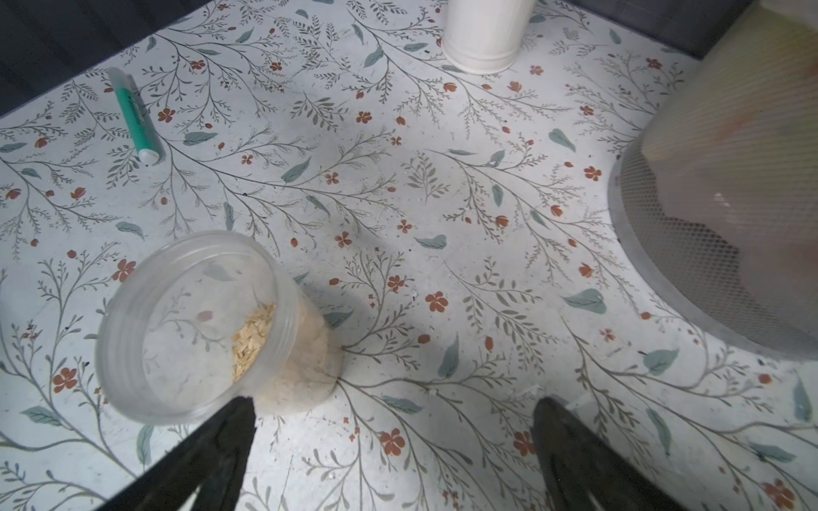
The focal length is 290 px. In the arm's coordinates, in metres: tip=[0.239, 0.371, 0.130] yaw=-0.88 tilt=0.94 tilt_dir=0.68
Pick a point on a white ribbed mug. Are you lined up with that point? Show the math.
White ribbed mug: pixel (484, 30)
Going straight down, the gripper lands at: (394, 413)
Error right in the image ≈ 0.087 m
Error up in the image ≈ 0.322 m
Image right, in the arm's axes = (cos(yaw), sin(yaw)) = (cos(-0.88), sin(-0.88)) = (0.637, -0.771)
Image up, in the arm's axes = (-sin(yaw), cos(yaw)) = (0.771, 0.637)
Move = error right × image right + error up × image up = 0.087 × (0.637, -0.771) + 0.322 × (0.771, 0.637) = (0.304, 0.138) m
New position = tip + move = (0.239, 0.371) + (0.304, 0.138) = (0.543, 0.509) m
Length of the move = √(0.304² + 0.138²) = 0.334 m
Lined up (within 0.02 m)? 0.334 ≥ 0.02, so no
